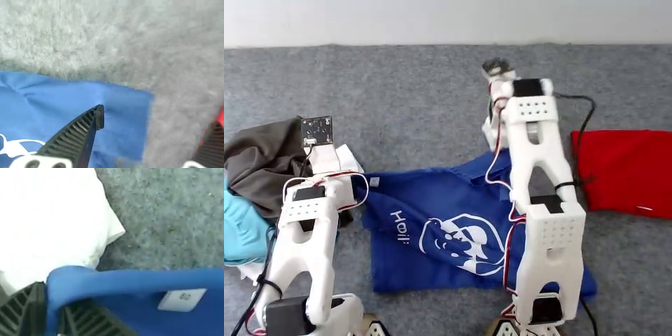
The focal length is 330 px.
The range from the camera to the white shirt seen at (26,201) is 14.3 cm.
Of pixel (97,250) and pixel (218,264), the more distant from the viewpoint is pixel (218,264).
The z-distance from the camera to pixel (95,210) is 14.5 cm.
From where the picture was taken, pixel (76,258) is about 14.3 cm away.
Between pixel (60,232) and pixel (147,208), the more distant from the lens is pixel (147,208).
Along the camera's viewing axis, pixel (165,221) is 16.6 cm out.
